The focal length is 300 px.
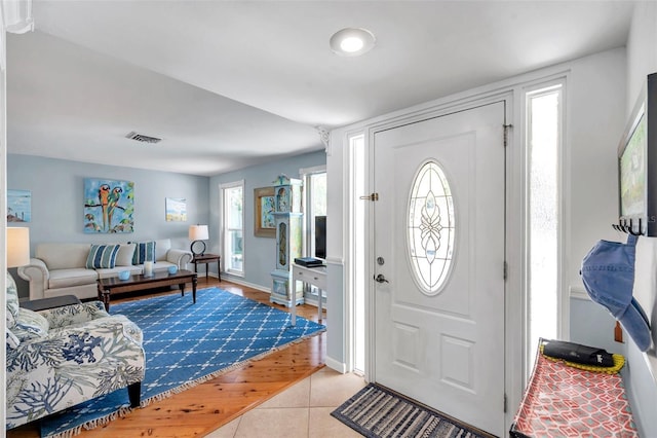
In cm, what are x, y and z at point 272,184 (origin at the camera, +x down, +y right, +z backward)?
(-55, -89, -478)

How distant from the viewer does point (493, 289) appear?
70.3 inches

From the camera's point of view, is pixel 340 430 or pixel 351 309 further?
pixel 351 309

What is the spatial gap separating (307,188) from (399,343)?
9.61ft

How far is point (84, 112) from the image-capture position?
9.37ft

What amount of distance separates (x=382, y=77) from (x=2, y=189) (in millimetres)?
1648

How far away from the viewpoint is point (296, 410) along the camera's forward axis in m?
2.07

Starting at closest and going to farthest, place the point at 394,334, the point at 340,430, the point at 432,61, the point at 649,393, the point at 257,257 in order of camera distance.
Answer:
1. the point at 649,393
2. the point at 432,61
3. the point at 340,430
4. the point at 394,334
5. the point at 257,257

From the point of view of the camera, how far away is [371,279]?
7.89ft

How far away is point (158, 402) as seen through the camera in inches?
85.8

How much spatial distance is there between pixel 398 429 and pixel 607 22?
2298mm

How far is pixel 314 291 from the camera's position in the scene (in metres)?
4.62

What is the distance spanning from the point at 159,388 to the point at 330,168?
7.35 ft

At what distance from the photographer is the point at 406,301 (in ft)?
7.14

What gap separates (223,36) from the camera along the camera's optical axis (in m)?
1.31

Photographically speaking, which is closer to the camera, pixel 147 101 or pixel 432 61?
pixel 432 61

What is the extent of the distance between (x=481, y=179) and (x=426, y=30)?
0.94m

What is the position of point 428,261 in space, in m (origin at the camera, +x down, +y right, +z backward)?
(0.29, 0.69, -2.07)

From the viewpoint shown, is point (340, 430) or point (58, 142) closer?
point (340, 430)

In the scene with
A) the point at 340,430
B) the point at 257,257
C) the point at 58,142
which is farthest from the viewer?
the point at 257,257

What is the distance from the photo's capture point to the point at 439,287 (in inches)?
79.0

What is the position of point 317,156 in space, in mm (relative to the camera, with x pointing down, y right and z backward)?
(-925, -161, -4488)

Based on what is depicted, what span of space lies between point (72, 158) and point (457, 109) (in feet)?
19.5
